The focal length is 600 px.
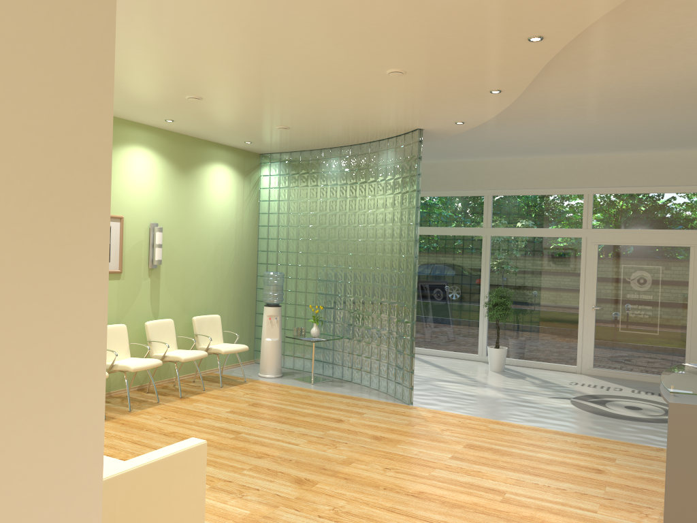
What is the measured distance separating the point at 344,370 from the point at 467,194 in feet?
13.4

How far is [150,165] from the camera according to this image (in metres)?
7.70

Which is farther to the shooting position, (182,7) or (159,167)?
(159,167)

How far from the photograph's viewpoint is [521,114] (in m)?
7.02

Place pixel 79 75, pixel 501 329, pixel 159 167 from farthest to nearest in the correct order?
pixel 501 329 > pixel 159 167 > pixel 79 75

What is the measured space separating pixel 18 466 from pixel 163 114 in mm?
5626

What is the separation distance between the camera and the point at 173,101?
20.8ft

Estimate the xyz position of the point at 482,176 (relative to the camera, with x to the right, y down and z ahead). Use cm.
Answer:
(232, -148, 1046)

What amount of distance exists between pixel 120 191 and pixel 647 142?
23.1 ft

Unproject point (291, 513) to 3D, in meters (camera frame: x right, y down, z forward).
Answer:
(-0.40, 1.76, 4.21)

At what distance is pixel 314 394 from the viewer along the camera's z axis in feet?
25.3

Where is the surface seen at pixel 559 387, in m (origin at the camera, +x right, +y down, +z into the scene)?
(3.03, 1.81, 8.68)

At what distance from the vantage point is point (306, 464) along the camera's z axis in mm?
5180

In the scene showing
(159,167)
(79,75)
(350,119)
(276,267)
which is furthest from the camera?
(276,267)

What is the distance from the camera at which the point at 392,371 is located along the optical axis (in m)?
7.76

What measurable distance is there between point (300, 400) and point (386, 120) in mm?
3499

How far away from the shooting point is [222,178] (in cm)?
889

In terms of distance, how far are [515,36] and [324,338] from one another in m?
5.29

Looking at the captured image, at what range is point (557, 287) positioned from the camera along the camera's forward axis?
9.96m

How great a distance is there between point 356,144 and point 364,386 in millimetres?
3368

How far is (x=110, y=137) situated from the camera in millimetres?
2272

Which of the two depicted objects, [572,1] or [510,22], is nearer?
[572,1]

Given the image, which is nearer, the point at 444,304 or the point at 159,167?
the point at 159,167
